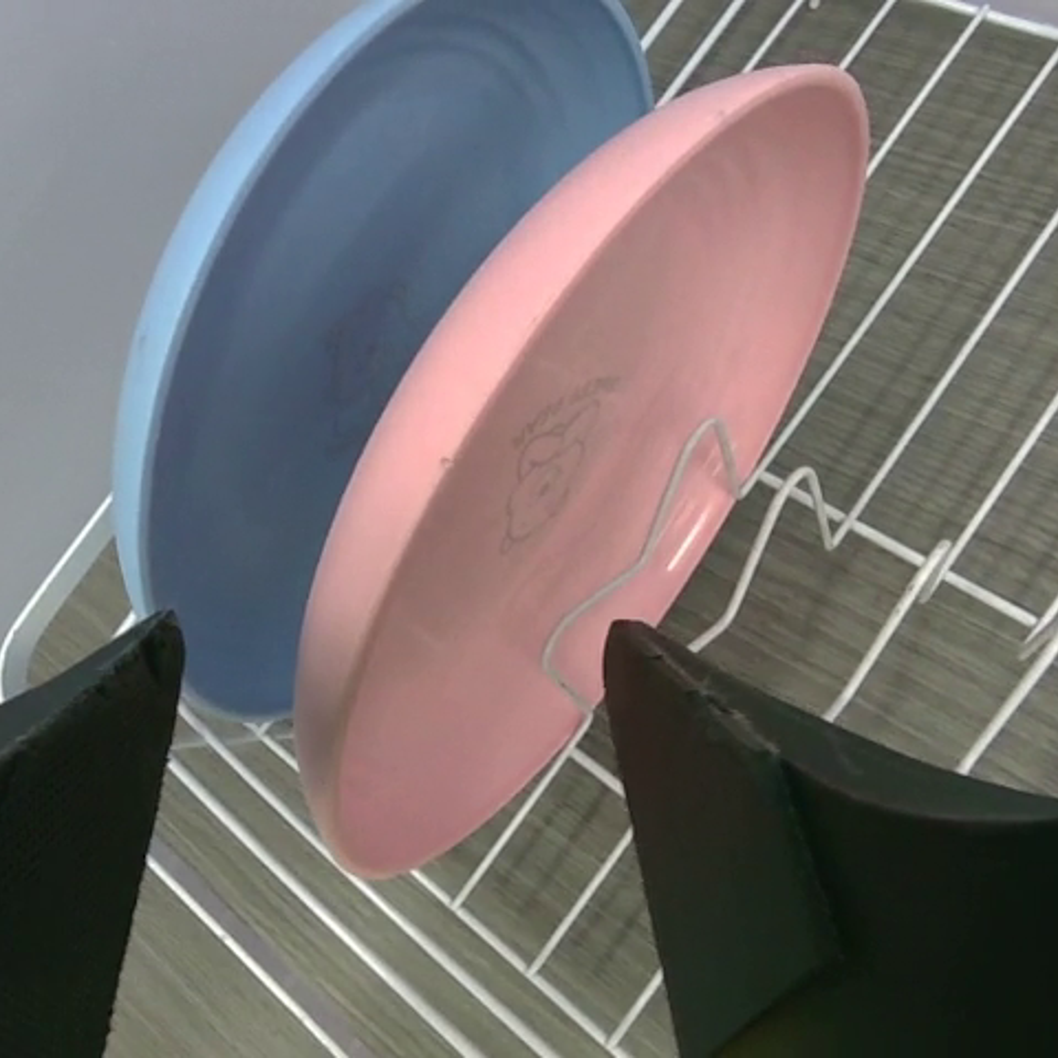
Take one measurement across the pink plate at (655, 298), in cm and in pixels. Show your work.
Actual span ≈ 15.6 cm
Opposite edges: (315, 817), (812, 67)
Span in the image = √((812 − 315)² + (817 − 67)²) = 900 px
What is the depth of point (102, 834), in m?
0.108
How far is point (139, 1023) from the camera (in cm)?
31.1
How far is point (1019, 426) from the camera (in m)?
0.280
